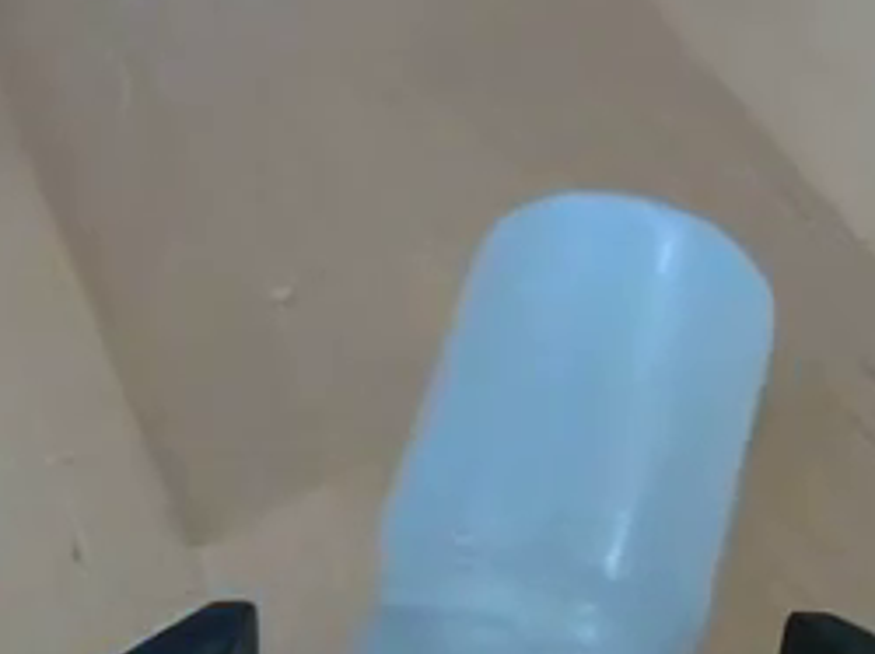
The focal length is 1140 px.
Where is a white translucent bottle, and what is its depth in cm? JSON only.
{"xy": [561, 505], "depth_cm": 10.6}
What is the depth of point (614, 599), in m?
0.10
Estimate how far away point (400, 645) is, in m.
0.11
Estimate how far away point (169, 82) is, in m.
0.18
